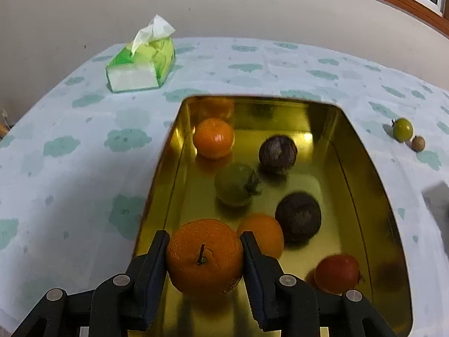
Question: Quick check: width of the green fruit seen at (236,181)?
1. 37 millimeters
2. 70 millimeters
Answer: 1.

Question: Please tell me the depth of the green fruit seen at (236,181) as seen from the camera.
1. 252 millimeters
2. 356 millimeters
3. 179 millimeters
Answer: 3.

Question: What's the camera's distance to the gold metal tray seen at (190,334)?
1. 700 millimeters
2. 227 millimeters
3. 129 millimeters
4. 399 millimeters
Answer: 3.

